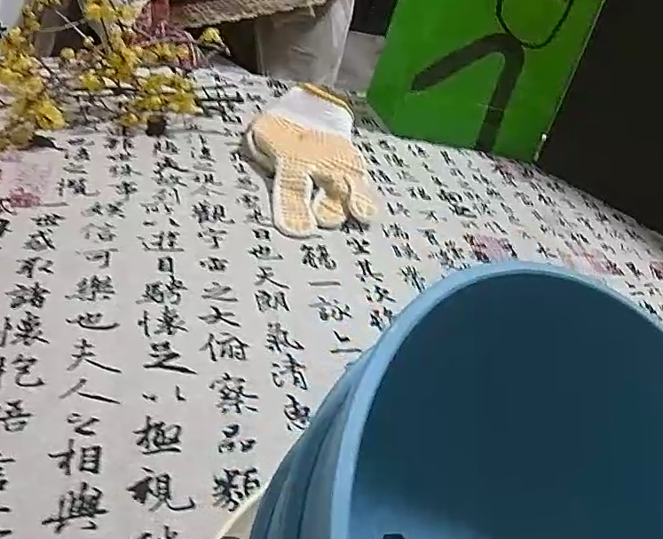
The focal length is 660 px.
Measure the surface at x=477, y=533 to the surface at x=321, y=206, straight line. Give it in inches.
13.2 inches

Given 3 inches, is the surface at x=477, y=533 nearer the camera than that?
nope

Please compare the surface at x=422, y=153 and the surface at x=128, y=252 and say which is nearer to the camera.
the surface at x=128, y=252

how much further is the surface at x=285, y=342 than the surface at x=488, y=431 from the cam
Give it in inches.
7.2 inches

For this image, is the camera closer to the surface at x=321, y=206 or not, when compared with the surface at x=461, y=75?
yep

